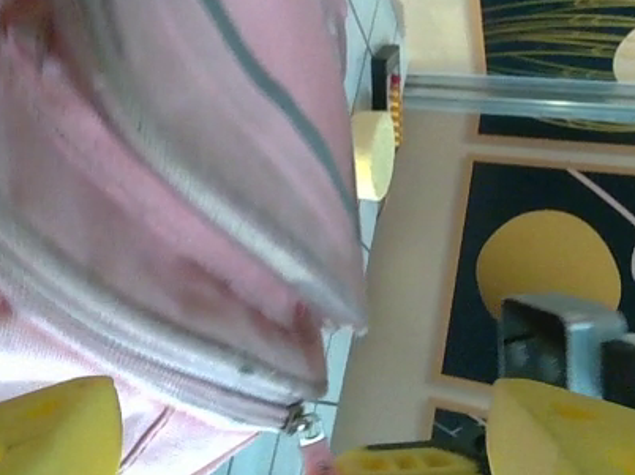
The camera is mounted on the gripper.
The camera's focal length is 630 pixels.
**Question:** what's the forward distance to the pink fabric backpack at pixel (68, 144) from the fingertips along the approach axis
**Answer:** 6.3 centimetres

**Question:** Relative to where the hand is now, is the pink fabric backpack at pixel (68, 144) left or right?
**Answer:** Left

